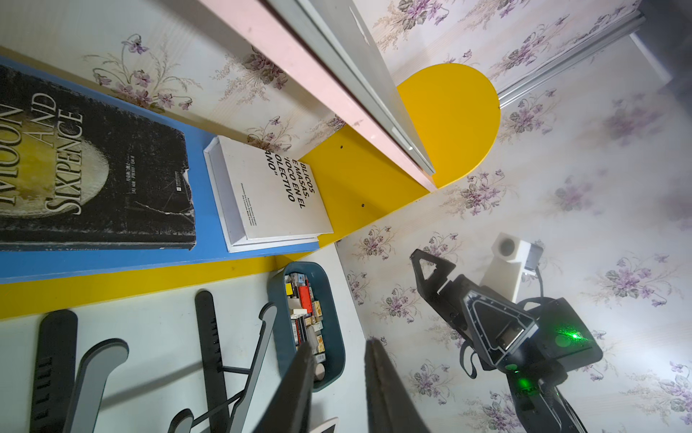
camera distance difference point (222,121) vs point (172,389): 105 mm
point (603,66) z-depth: 623 mm
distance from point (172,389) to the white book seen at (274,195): 296 mm
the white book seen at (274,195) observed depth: 398 mm
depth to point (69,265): 207 mm
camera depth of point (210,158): 354 mm
